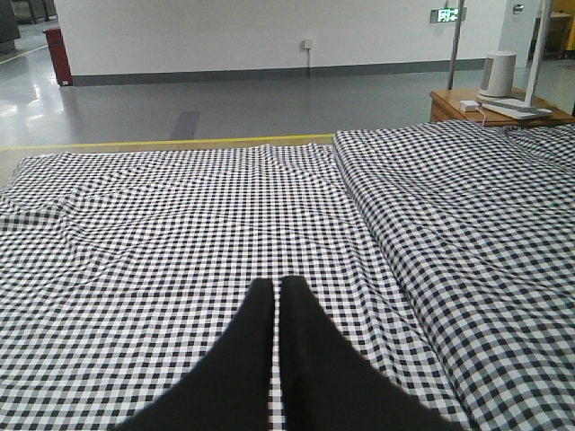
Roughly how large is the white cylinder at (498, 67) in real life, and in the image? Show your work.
Real span ≈ 17.6 cm
Endpoints: (494, 96), (501, 51)
Span in the image = √((501 - 494)² + (96 - 51)²) = 46 px
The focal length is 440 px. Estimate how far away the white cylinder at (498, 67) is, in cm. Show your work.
Depth = focal length · real span / span in the image = 440 · 17.6 / 46 = 168.3 cm
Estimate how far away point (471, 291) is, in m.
0.68
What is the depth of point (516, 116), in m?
1.62
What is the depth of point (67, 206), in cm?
112.9
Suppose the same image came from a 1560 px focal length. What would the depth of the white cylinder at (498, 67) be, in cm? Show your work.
Depth = focal length · real span / span in the image = 1560 · 17.6 / 46 = 596.9 cm
